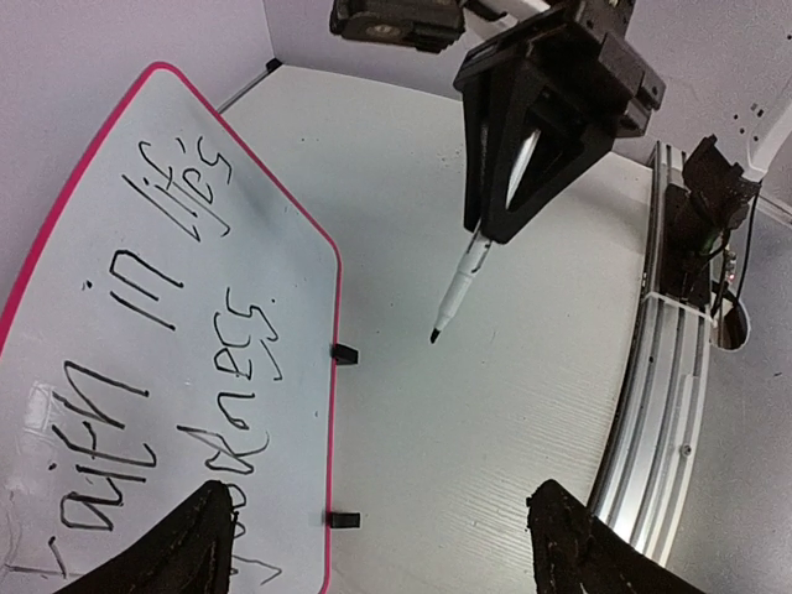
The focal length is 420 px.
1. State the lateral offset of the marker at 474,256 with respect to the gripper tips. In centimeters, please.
I'd say 4.0 cm right.
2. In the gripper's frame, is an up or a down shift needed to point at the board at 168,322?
Move the gripper down.
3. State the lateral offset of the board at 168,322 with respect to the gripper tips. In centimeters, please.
I'd say 12.7 cm left.
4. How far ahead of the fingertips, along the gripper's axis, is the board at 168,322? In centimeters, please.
13.1 cm more.
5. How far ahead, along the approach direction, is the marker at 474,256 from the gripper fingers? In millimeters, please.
114 mm.
